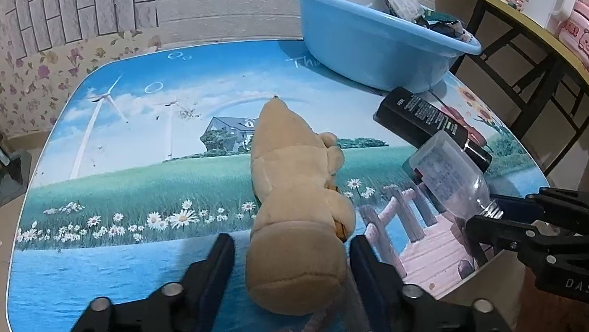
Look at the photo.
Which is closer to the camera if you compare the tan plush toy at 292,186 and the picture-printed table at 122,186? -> the tan plush toy
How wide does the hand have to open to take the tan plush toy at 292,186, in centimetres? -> about 4.5 centimetres
